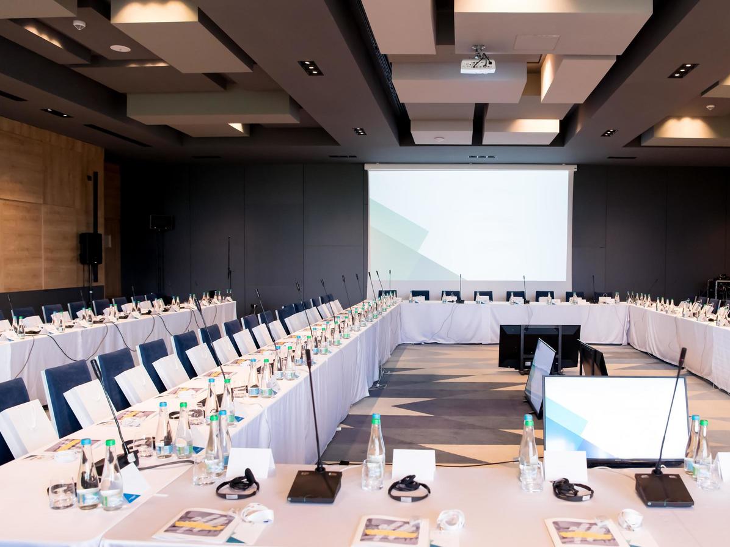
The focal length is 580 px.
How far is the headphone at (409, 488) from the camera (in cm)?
185.3
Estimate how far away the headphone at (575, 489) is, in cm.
182.6
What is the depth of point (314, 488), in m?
1.790
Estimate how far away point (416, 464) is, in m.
1.970
